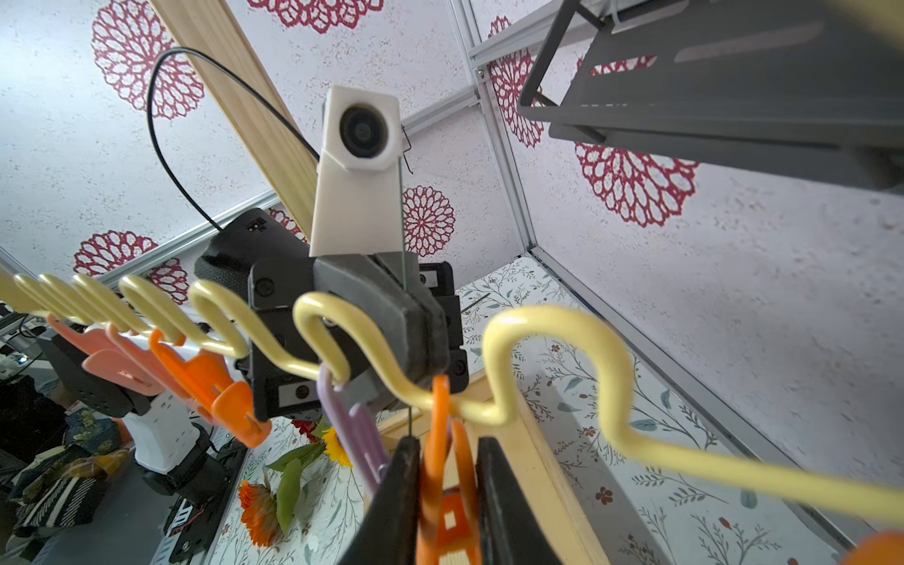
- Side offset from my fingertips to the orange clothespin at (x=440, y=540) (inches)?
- left by 0.1 in
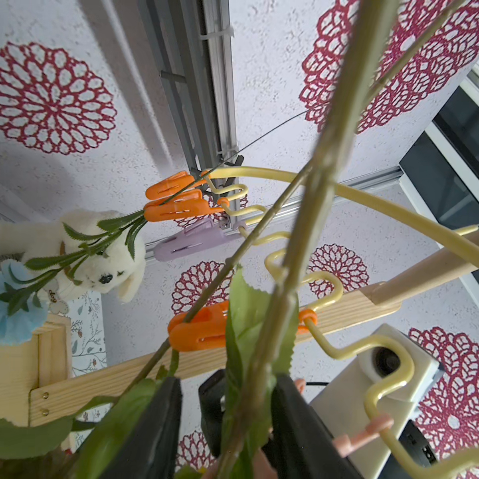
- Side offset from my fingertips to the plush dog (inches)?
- left by 6.6 in
